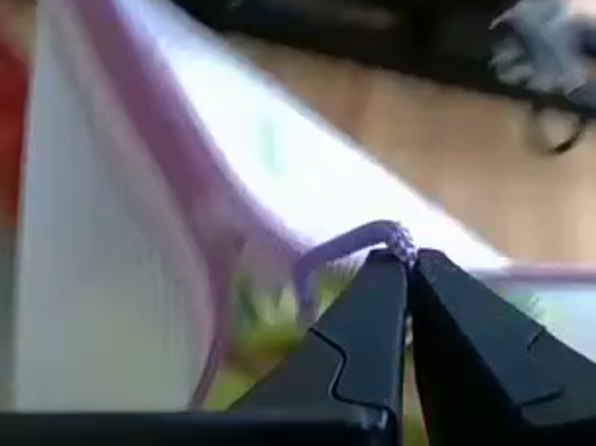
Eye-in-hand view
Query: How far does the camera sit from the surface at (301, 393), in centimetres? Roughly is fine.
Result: 6
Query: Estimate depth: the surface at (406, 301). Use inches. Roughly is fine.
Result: 3
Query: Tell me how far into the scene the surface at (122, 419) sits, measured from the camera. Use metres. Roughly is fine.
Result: 0.04
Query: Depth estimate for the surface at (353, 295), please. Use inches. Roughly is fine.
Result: 3
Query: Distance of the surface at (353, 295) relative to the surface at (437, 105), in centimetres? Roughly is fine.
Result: 30
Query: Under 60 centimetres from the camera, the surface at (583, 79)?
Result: yep
